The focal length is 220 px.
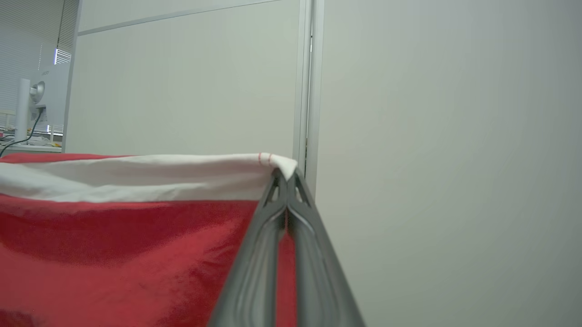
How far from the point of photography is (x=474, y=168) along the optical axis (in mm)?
535

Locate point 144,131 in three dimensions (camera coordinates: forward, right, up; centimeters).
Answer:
(78.5, -51.7, 10.5)

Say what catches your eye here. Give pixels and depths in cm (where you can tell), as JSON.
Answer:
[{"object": "desk", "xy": [27, 147]}, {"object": "monitor", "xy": [46, 96]}, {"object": "narrow upright metal strip", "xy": [304, 91], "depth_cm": 65.6}]

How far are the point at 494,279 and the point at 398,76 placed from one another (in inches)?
21.99

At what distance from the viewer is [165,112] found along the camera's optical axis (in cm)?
76.9

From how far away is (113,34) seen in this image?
2.781ft

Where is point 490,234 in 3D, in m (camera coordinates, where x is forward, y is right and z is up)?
(0.516, 0.488, -0.179)

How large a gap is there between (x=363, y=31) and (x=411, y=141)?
1.113 feet

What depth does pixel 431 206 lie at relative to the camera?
1.823 feet

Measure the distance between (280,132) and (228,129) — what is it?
171 mm

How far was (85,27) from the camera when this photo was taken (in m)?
0.88

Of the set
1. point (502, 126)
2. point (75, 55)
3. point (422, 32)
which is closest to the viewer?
point (502, 126)

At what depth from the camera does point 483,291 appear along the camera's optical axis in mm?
511

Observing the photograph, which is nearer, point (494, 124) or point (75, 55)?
point (494, 124)

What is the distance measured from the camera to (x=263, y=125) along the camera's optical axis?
2.242 ft

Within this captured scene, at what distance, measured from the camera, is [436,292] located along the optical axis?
1.769 ft

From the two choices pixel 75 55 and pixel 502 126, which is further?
pixel 75 55

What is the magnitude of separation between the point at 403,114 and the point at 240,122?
472mm
